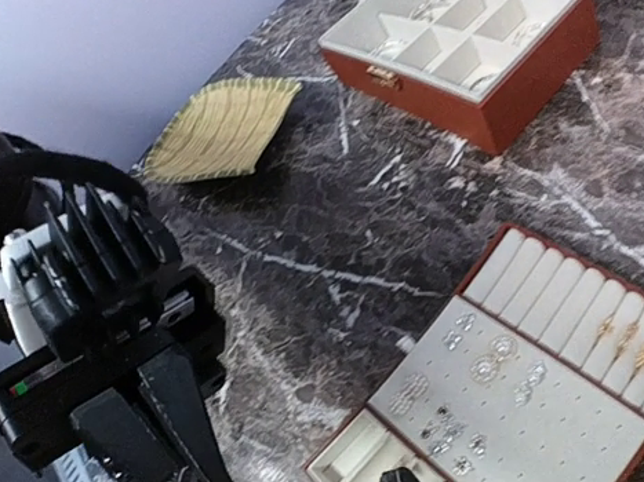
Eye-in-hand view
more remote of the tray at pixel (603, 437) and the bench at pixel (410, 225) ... The bench
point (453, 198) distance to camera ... 36.2 centimeters
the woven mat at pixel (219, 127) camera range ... 58.5 centimeters
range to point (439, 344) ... 28.0 centimeters
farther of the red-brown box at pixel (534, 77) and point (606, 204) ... The red-brown box at pixel (534, 77)
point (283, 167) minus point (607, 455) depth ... 29.0 centimeters
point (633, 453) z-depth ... 19.1 centimeters
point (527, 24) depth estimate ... 41.2 centimeters
